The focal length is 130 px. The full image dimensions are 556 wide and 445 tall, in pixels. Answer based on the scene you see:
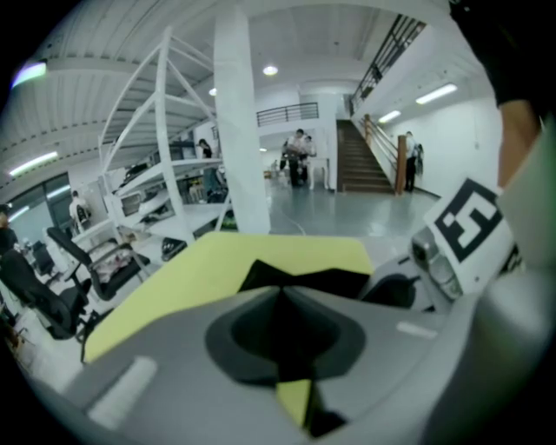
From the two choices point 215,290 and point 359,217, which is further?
point 359,217

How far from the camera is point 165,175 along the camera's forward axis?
20.95 inches

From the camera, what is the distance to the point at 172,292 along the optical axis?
0.872ft

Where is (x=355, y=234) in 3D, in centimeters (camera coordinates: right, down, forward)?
(80.2, 12.1, 125.7)

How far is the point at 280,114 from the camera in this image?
16.702 feet

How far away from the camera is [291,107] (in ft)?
15.993

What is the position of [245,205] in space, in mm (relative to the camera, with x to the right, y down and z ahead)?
(-268, -136, 1016)

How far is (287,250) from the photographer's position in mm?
394

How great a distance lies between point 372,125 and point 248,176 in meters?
4.619

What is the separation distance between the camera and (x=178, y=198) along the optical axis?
1.985 ft

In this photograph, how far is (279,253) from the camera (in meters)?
0.388

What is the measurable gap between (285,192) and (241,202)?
218.4 cm

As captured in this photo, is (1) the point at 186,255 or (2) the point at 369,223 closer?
(1) the point at 186,255

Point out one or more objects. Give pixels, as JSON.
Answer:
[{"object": "bag", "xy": [304, 280]}]

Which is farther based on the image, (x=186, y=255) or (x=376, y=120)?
(x=376, y=120)

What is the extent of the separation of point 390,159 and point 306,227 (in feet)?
9.867

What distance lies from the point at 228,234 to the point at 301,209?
158.5 cm

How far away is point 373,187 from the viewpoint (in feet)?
7.990
